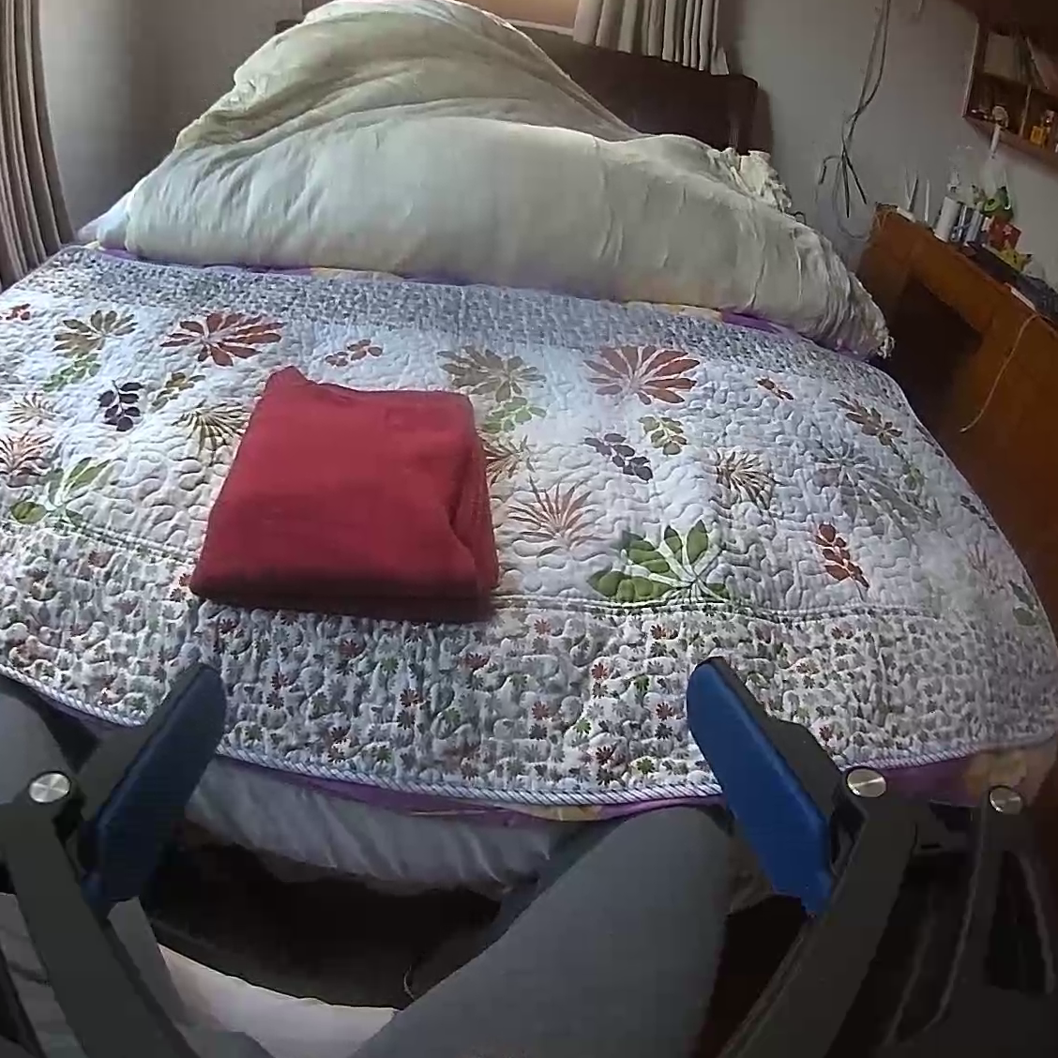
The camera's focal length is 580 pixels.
The vector from the bulky pale duvet at (485, 171) to the dark red garment at (354, 499) has a length of 68.3cm.
From the image, the width of the dark red garment is estimated at 24.0cm.
Between the bulky pale duvet and the floral quilt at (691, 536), the one more in the foreground is the floral quilt.
